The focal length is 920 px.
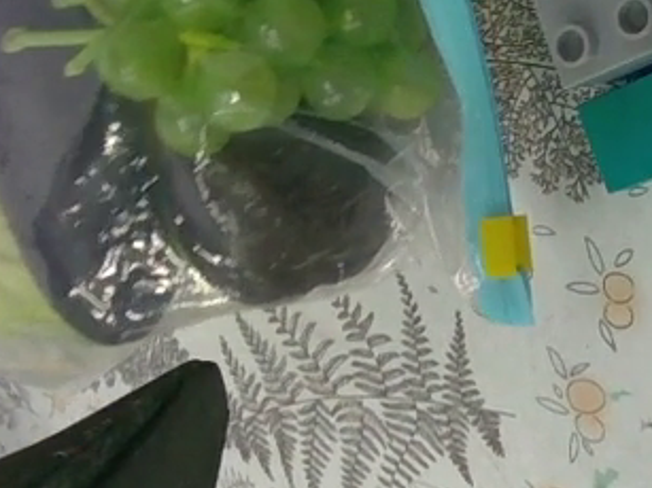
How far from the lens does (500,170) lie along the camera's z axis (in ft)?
0.70

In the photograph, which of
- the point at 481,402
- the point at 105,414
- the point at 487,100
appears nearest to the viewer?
the point at 105,414

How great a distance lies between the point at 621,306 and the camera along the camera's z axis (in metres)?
0.25

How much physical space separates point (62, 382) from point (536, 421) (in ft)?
0.56

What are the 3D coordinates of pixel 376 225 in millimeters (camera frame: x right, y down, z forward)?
(14, -5, 249)

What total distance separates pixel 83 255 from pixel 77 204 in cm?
1.5

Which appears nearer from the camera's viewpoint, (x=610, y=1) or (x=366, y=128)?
(x=610, y=1)

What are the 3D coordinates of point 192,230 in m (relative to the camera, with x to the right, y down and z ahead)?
(-0.033, -0.003, 0.245)

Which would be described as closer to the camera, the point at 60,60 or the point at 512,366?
the point at 60,60

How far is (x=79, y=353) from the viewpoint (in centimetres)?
31.7

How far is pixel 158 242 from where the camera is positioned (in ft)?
0.82

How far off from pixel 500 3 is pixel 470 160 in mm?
61

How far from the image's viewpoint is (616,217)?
0.24m

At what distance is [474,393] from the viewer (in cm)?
29.3

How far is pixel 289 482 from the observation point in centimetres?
37.1

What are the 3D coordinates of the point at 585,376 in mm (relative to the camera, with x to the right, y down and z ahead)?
(76, 39, 261)

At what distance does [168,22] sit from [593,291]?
0.13m

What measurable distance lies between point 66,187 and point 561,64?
13.3cm

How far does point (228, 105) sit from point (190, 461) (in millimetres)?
99

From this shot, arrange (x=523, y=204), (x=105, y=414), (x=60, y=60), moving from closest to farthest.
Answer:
(x=105, y=414), (x=60, y=60), (x=523, y=204)

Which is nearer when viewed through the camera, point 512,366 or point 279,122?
point 279,122

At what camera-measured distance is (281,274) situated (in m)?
0.25

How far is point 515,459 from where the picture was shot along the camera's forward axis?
0.29 metres
